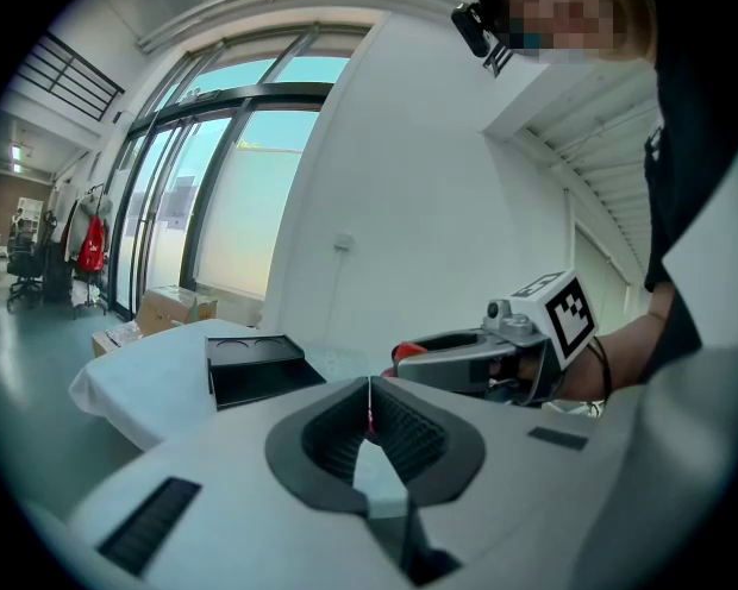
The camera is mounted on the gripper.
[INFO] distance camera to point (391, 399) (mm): 83
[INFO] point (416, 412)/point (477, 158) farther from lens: point (477, 158)
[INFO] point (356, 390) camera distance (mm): 94
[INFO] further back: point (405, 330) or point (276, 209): point (276, 209)
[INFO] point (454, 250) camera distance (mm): 1007
